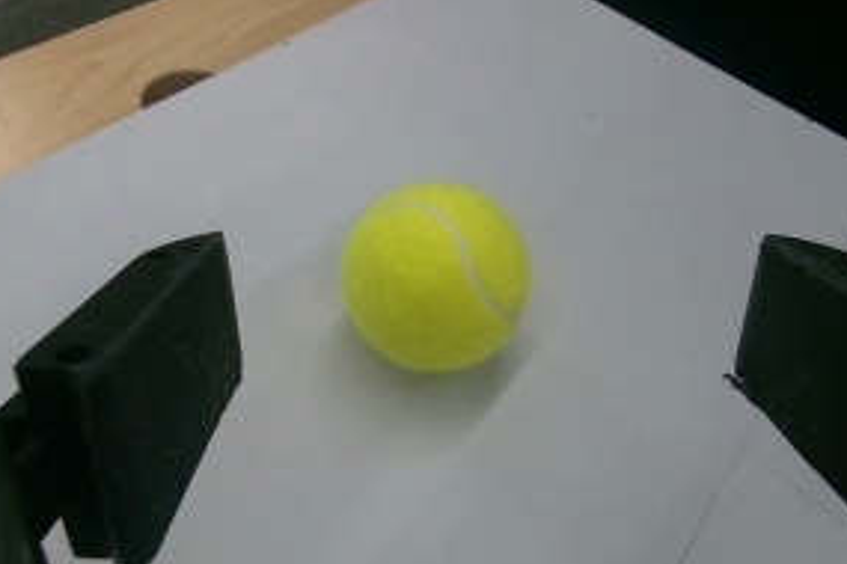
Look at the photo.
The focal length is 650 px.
Input: Estimate the camera's range to the tennis ball at (438, 274).
Output: 201 millimeters
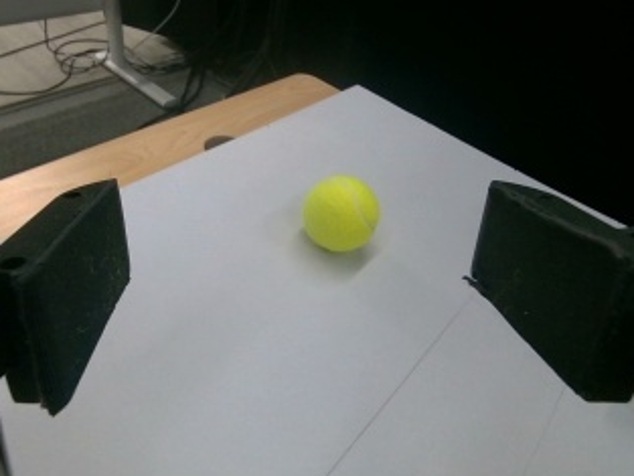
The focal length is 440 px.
Input: Estimate the camera's range to the tennis ball at (341, 203).
Output: 361 millimeters
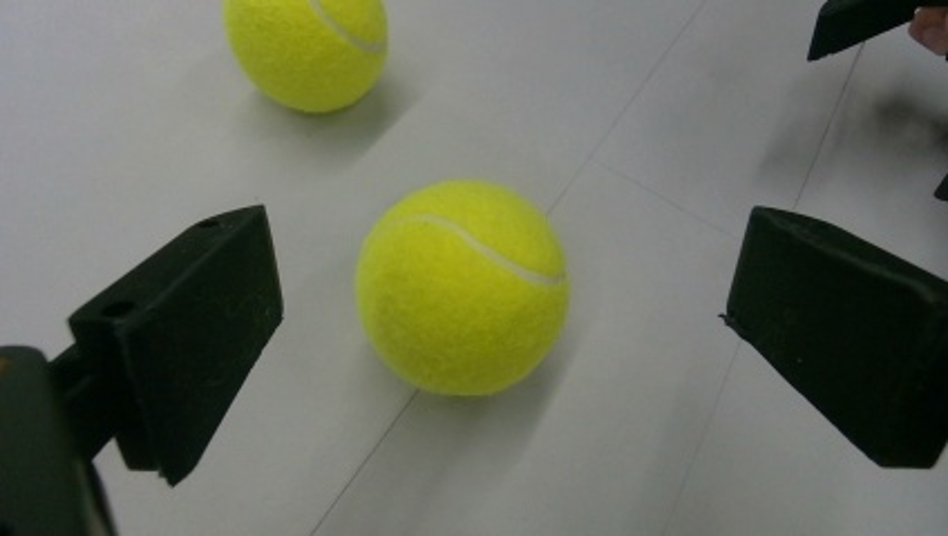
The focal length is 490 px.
Input: Estimate the camera's range to the tennis ball at (461, 284).
Output: 123 millimeters
